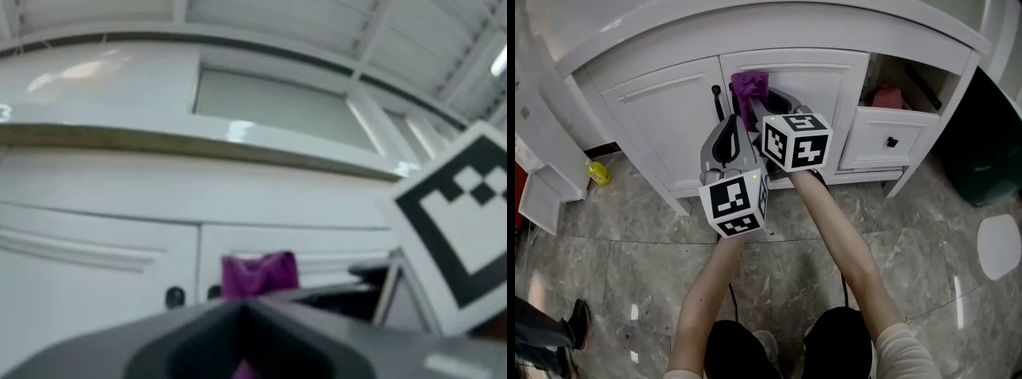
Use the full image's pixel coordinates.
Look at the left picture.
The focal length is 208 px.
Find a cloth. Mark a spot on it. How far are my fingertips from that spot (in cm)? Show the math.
Where the fingertips would meet: at (254, 290), depth: about 11.0 cm
Cloth: at (260, 274), depth: about 14.8 cm
Forward = object depth - fingertip depth = 14.8 - 11.0 = 3.8 cm
Right of the fingertips: about 0.7 cm
Down from the fingertips: about 0.5 cm
Total distance = sqrt(forward^2 + right^2 + down^2) = sqrt(3.8^2 + 0.7^2 + 0.5^2) = 3.9 cm
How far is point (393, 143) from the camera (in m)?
1.48
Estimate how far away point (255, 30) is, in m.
1.77
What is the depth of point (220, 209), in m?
0.23
